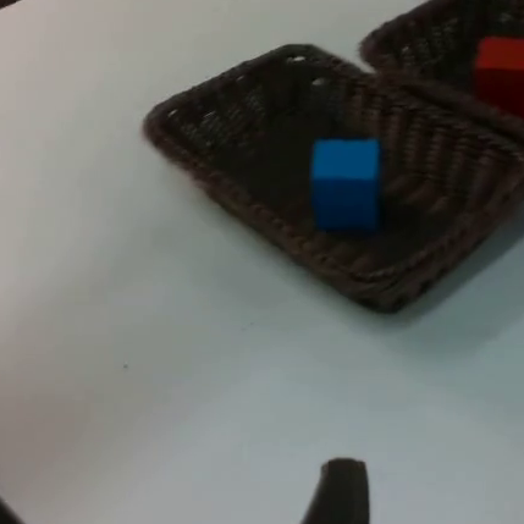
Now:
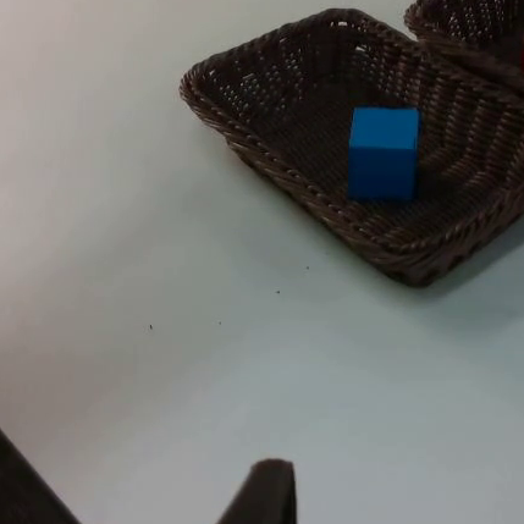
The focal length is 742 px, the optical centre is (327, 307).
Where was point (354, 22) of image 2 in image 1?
[311, 57]
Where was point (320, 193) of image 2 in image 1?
[286, 226]
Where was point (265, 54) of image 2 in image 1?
[225, 92]
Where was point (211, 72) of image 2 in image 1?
[173, 112]
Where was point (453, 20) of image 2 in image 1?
[407, 50]
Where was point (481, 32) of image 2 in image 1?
[435, 61]
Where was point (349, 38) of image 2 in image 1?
[306, 73]
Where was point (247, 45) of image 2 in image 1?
[206, 84]
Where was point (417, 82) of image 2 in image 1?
[374, 113]
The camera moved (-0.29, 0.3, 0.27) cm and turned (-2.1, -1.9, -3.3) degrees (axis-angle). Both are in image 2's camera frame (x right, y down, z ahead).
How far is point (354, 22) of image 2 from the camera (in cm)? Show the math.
In image 1: (311, 57)
Lens distortion: small
Corrected for the turn = (311, 57) rotated by (2.1, 1.9, 3.3) degrees = (351, 26)
Shift in y = 26 - 22 = 4 px, too small to triangulate
Depth by eye ≈ 66.6 cm
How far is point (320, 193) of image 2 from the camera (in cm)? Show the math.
In image 1: (286, 226)
Lens distortion: small
Corrected for the turn = (286, 226) rotated by (2.1, 1.9, 3.3) degrees = (316, 197)
Shift in x = 316 - 320 = -4 px, too small to triangulate
Depth by eye ≈ 51.1 cm
